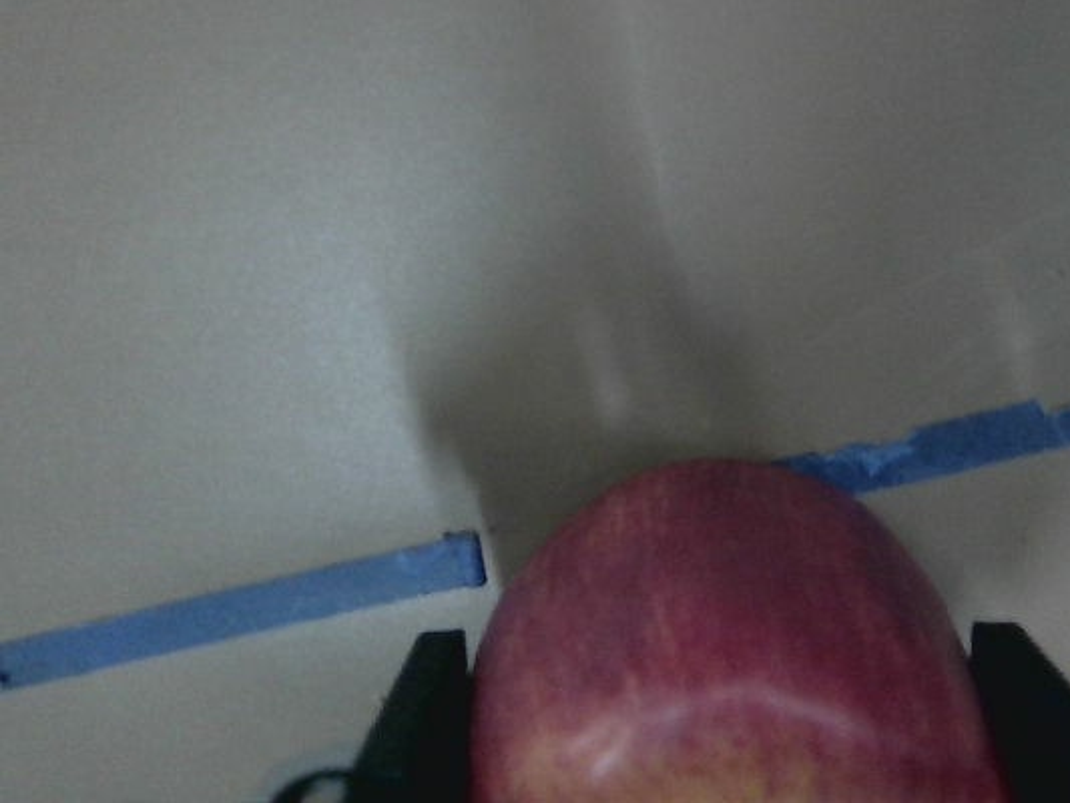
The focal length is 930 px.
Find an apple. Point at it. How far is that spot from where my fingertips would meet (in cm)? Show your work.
Where the fingertips would meet: pixel (715, 657), depth: about 16.0 cm
Apple: pixel (725, 633), depth: about 12.4 cm
Ahead = object depth - fingertip depth = 12.4 - 16.0 = -3.6 cm
Right of the fingertips: about -0.1 cm
Down from the fingertips: about -1.6 cm
Straight-line distance = sqrt(ahead^2 + right^2 + down^2) = sqrt((-3.6)^2 + (-0.1)^2 + (-1.6)^2) = 3.9 cm
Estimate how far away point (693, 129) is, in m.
0.14
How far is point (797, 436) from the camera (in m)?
0.15
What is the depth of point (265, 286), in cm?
14.6
